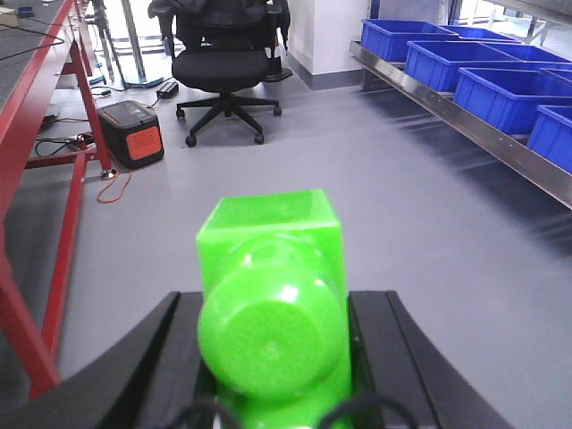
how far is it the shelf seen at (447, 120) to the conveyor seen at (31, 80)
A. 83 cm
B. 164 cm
B

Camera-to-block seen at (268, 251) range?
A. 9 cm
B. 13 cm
A

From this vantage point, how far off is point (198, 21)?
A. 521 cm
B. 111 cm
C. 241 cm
C

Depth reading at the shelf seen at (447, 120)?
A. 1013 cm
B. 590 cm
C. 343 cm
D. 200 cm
D

